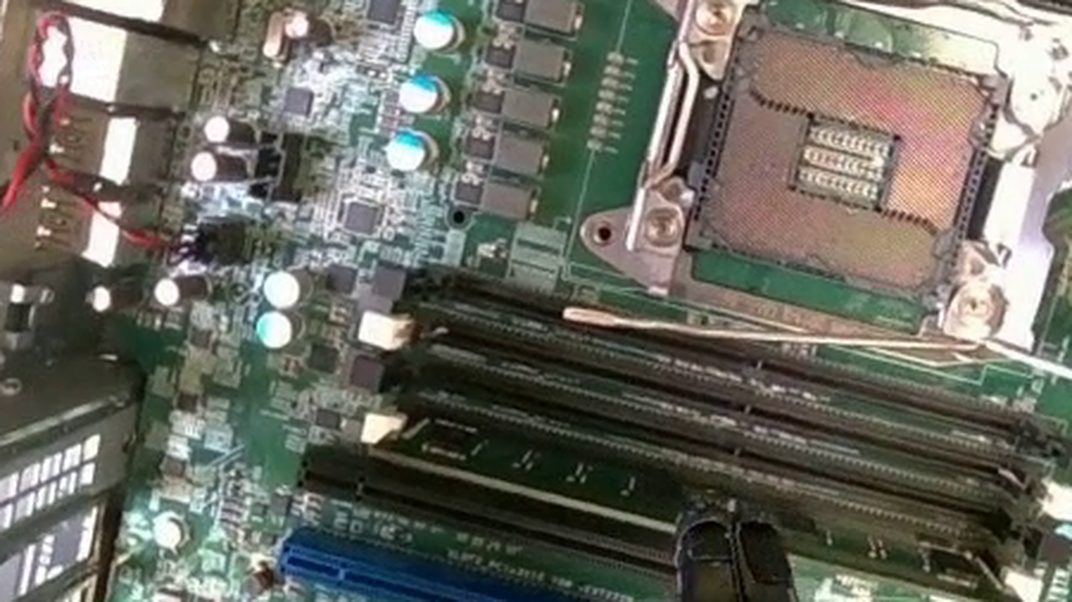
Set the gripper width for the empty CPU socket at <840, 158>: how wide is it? 6 centimeters.
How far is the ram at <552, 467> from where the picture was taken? 19 centimeters.
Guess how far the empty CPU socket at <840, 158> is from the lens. 20 centimeters.
